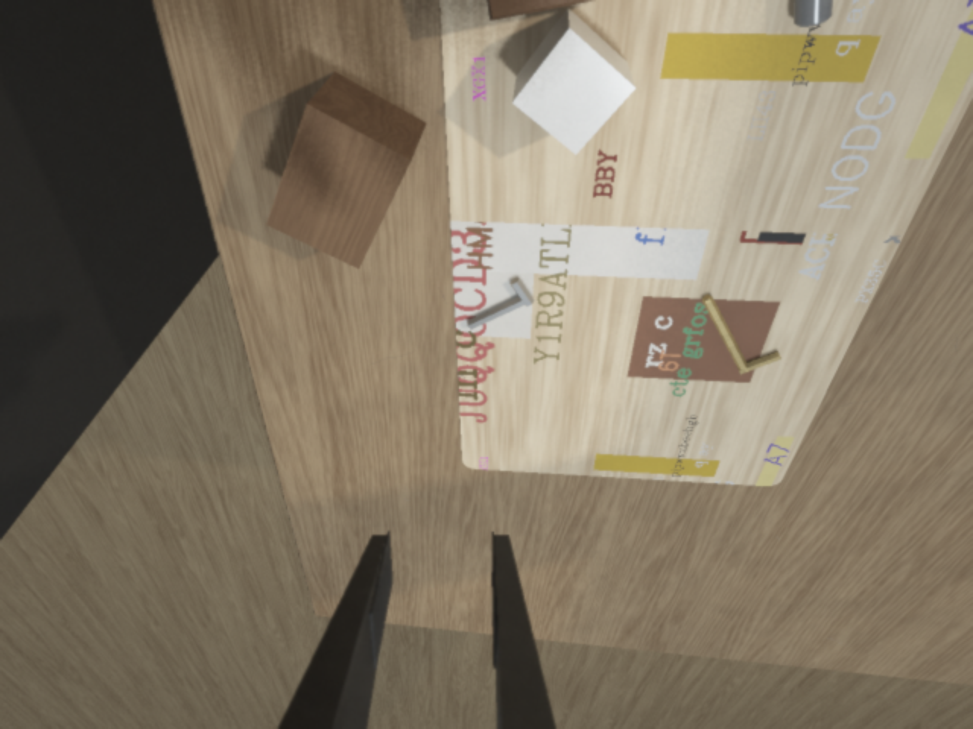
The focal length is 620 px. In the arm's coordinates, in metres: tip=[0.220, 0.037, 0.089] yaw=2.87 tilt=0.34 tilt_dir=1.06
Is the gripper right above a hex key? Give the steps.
Hex key: at (505, 307)
Going straight down, the gripper lands at: (492, 220)
Error right in the image ≈ 0.008 m
Error up in the image ≈ -0.047 m
Image right, in the arm's axes = (cos(yaw), sin(yaw)) = (cos(2.87), sin(2.87)) = (-0.963, 0.268)
Image up, in the arm's axes = (-sin(yaw), cos(yaw)) = (-0.268, -0.963)
Move = error right × image right + error up × image up = 0.008 × (-0.963, 0.268) + (-0.047) × (-0.268, -0.963) = (0.005, 0.047) m
Target = tip + move = (0.220, 0.037) + (0.005, 0.047) = (0.225, 0.084) m
Length of the move = √(0.005² + 0.047²) = 0.047 m
Lined up (within 0.02 m)? 0.047 ≥ 0.02, so no
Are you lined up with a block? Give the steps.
Block: at (344, 169)
Going straight down, the gripper lands at: (492, 220)
Error right in the image ≈ -0.056 m
Error up in the image ≈ 0.040 m
Image right, in the arm's axes = (cos(yaw), sin(yaw)) = (cos(2.87), sin(2.87)) = (-0.963, 0.268)
Image up, in the arm's axes = (-sin(yaw), cos(yaw)) = (-0.268, -0.963)
Move = error right × image right + error up × image up = -0.056 × (-0.963, 0.268) + 0.040 × (-0.268, -0.963) = (0.043, -0.054) m
Target = tip + move = (0.220, 0.037) + (0.043, -0.054) = (0.263, -0.017) m
Length of the move = √(0.043² + (-0.054)²) = 0.069 m
Lined up (within 0.02 m)? 0.069 ≥ 0.02, so no
